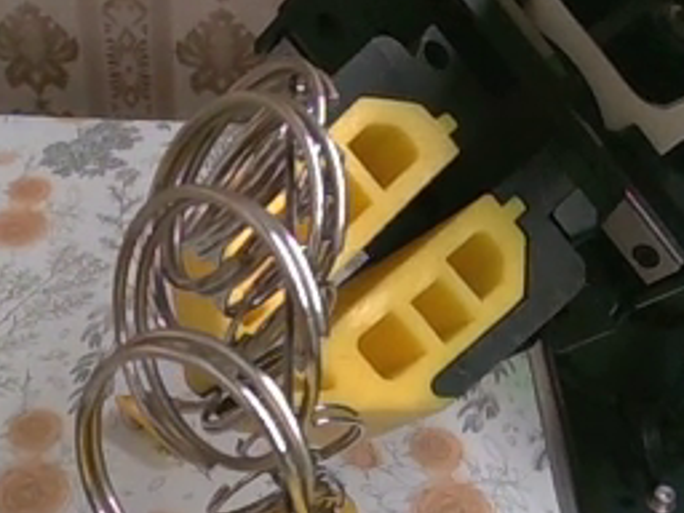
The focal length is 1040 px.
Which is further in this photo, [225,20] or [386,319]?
[225,20]

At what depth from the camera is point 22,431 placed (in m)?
0.512

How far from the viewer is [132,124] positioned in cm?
74.9

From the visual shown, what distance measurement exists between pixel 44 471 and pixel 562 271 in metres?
0.361

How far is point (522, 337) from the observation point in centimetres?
19.5

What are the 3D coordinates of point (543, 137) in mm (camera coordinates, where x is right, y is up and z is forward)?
(39, 22, 208)

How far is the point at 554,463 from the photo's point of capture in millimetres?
521

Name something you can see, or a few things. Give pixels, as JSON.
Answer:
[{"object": "rings", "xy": [225, 321]}]

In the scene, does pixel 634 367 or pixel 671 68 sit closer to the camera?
pixel 671 68

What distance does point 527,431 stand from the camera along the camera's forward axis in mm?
538

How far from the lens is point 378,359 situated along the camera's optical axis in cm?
19.2

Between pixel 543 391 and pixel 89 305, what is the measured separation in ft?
0.848

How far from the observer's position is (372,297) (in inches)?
7.37

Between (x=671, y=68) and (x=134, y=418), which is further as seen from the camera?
(x=134, y=418)

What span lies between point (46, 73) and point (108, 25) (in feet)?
0.211

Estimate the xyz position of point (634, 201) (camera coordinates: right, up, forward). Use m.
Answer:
(0.060, 0.011, 0.221)

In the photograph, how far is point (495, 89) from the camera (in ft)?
0.690

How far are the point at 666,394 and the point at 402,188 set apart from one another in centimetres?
38.2
